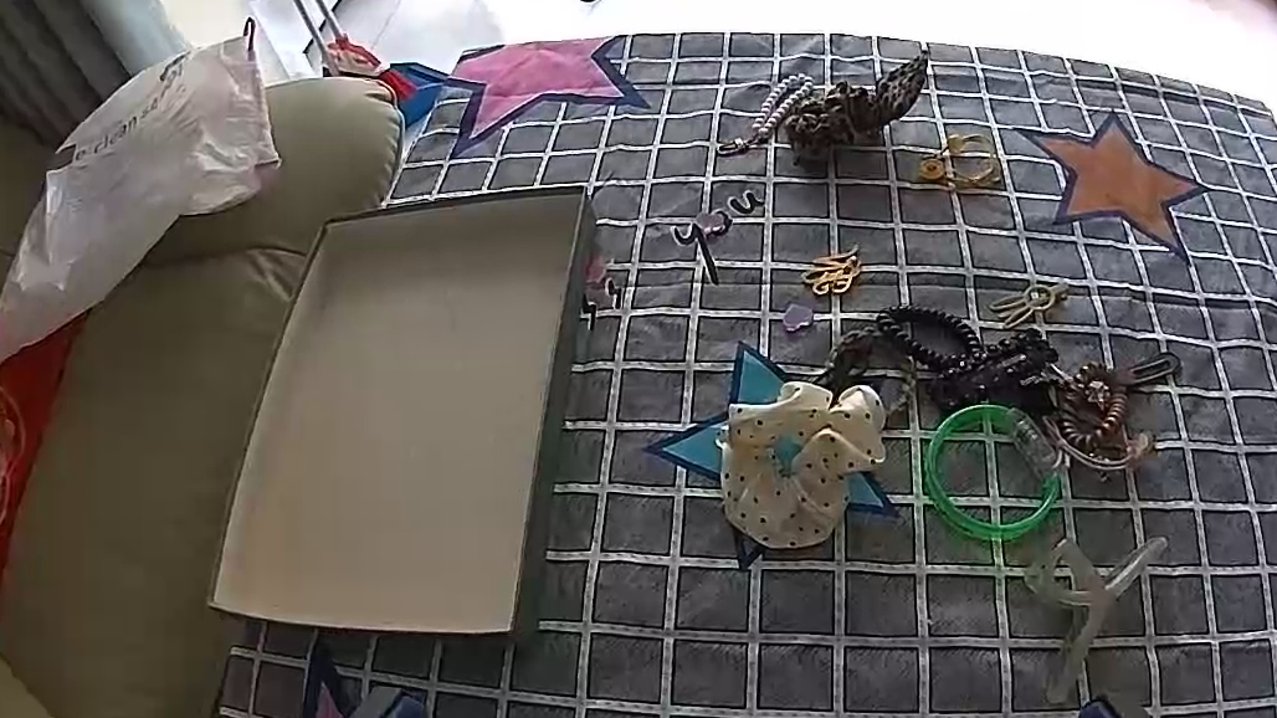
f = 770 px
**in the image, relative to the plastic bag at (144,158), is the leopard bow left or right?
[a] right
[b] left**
[a]

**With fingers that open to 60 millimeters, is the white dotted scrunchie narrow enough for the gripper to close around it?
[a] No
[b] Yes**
[a]

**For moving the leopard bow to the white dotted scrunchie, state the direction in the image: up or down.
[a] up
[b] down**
[b]

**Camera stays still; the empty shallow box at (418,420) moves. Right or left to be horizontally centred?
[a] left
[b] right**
[b]

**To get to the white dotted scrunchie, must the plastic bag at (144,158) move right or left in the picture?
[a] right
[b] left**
[a]

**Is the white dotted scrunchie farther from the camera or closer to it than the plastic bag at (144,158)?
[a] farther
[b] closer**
[b]

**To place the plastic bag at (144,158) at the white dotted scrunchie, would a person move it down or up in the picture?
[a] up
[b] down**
[b]

